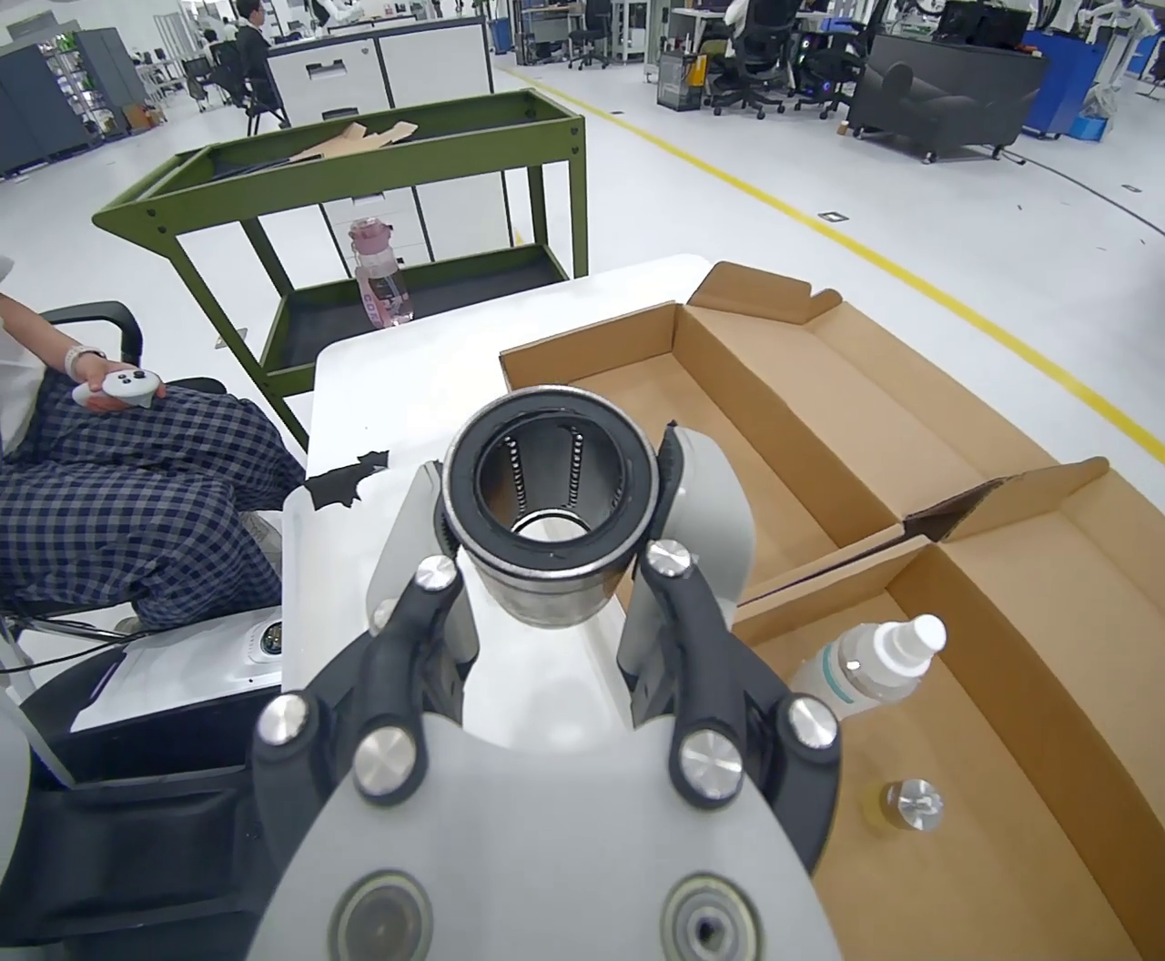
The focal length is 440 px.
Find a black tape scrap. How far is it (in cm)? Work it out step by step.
Pixel: (351, 479)
Opposite edges: (312, 499), (385, 468)
Apparent size = √((385 − 312)² + (499 − 468)²) = 79 px
Physical size ≈ 6.0 cm
Depth = focal length × physical size / apparent size = 440 × 6.0 / 79 = 33.4 cm
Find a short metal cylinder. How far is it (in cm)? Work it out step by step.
Pixel: (913, 803)
Opposite edges: (878, 805), (944, 805)
Apparent size = 944 − 878 = 66 px
Physical size ≈ 3.3 cm
Depth = focal length × physical size / apparent size = 440 × 3.3 / 66 = 22.0 cm
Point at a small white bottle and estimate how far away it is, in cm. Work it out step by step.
Pixel: (865, 661)
Opposite edges: (857, 625), (882, 704)
Apparent size = √((882 − 857)² + (704 − 625)²) = 83 px
Physical size ≈ 3.8 cm
Depth = focal length × physical size / apparent size = 440 × 3.8 / 83 = 20.1 cm
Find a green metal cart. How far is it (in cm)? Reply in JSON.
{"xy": [348, 181], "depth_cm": 62.2}
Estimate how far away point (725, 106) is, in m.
3.585
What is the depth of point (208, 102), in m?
4.172
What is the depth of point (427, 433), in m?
0.488
